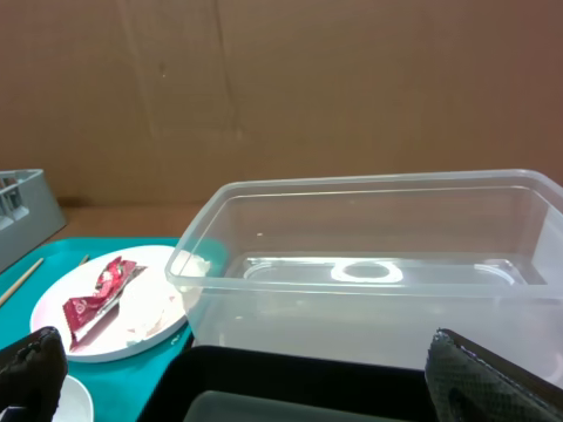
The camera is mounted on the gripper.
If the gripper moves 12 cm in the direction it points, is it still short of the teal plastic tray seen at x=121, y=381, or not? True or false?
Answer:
true
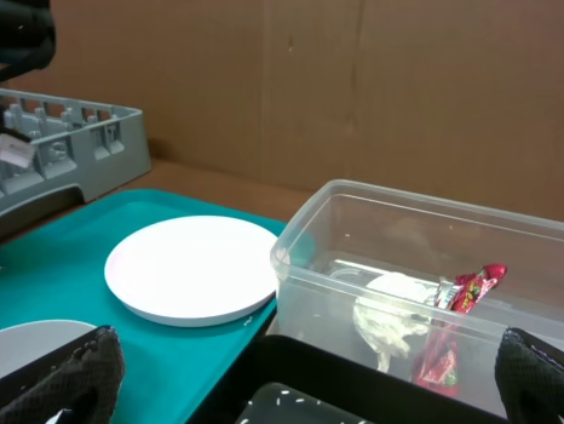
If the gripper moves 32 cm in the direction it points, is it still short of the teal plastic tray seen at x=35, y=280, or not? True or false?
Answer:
false
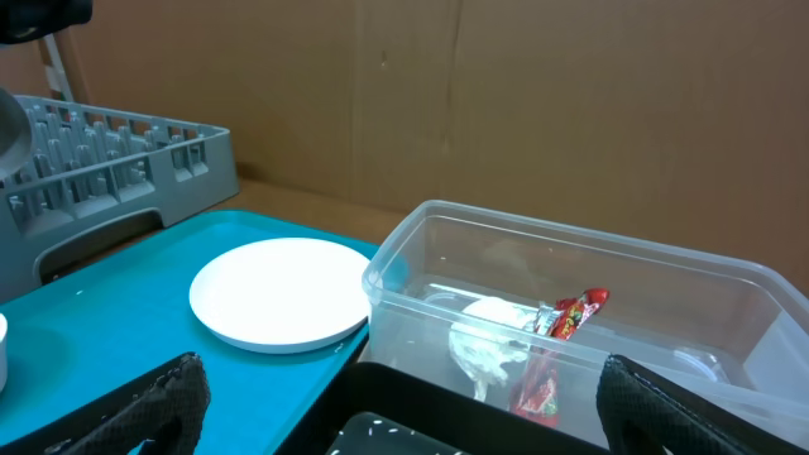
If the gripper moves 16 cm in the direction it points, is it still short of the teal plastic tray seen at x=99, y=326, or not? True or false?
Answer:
true
